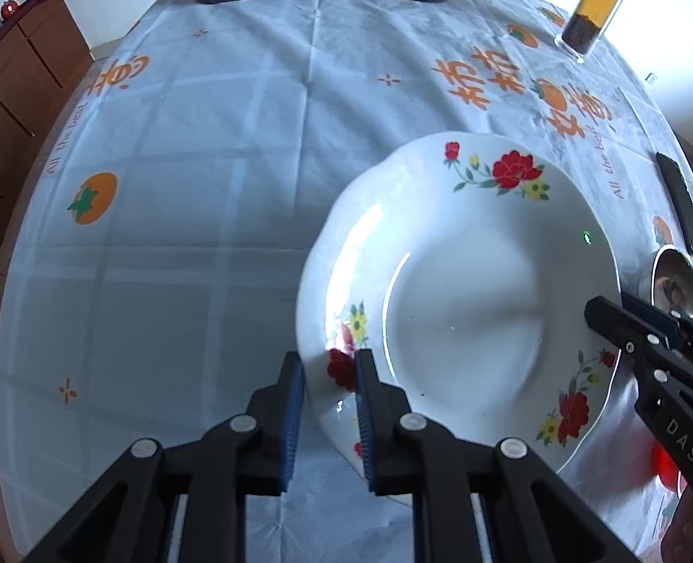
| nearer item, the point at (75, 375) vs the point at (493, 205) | The point at (493, 205). |
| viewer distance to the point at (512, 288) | 16.0cm. |
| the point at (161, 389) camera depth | 18.3cm. |
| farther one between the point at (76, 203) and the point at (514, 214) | The point at (76, 203). |
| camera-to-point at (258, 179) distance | 23.0cm. |
